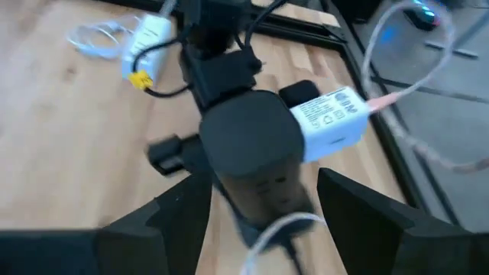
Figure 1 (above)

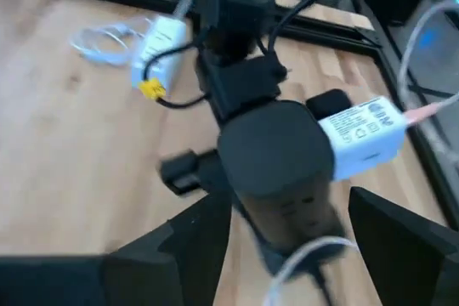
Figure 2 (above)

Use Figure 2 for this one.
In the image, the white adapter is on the right.
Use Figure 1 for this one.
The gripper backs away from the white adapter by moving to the left.
